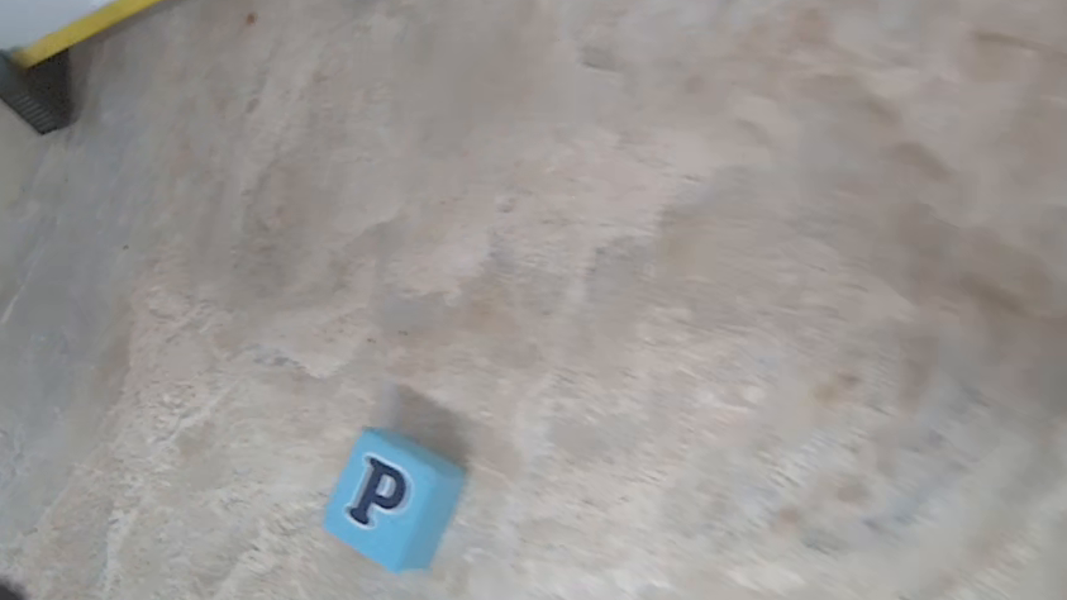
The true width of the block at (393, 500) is 0.033 meters.
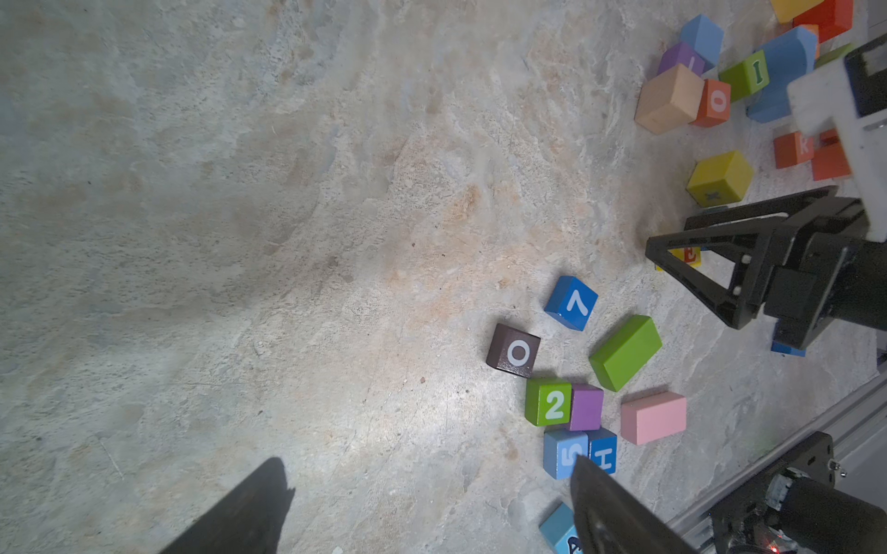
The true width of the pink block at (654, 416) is 0.035 meters.
